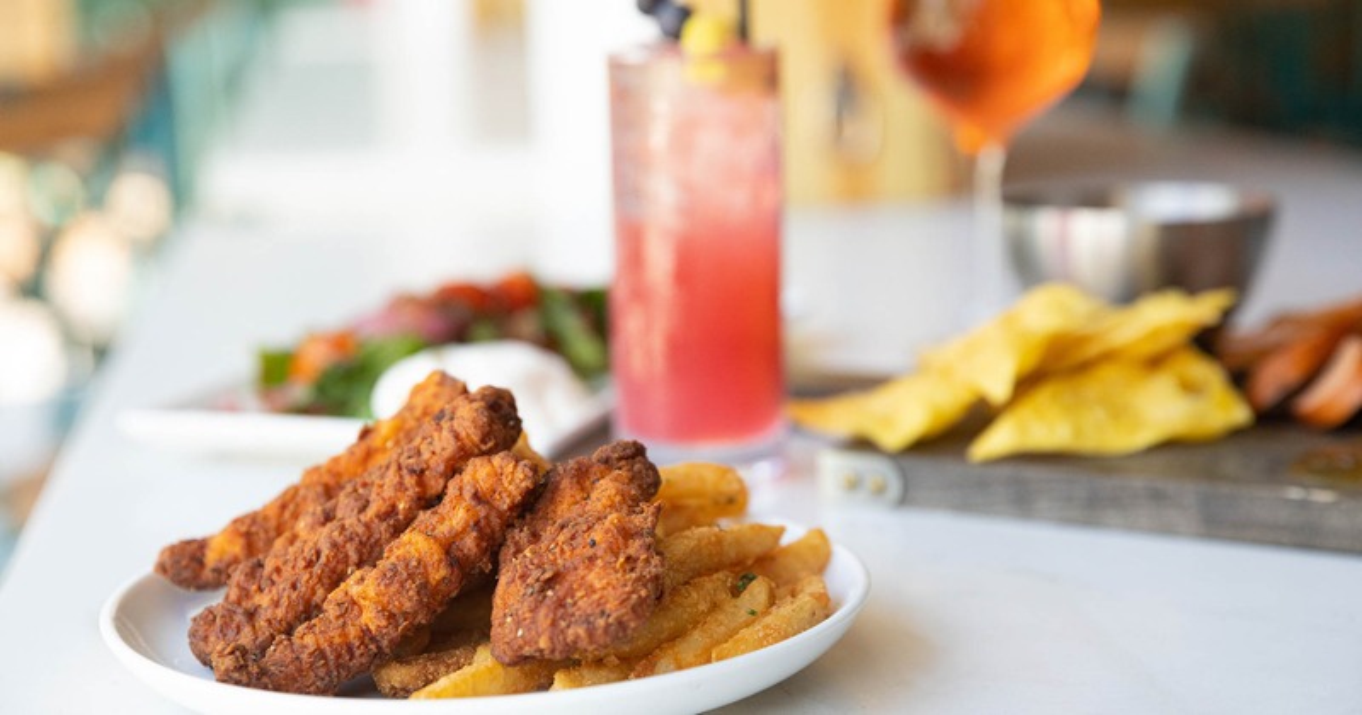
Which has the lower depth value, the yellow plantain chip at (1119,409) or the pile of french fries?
The pile of french fries.
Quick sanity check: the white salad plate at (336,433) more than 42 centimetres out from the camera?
Yes.
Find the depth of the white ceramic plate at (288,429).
Approx. 103.2 centimetres.
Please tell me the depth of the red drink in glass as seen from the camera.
Approx. 97.7 centimetres.
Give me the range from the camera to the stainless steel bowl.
Approx. 113.5 centimetres.
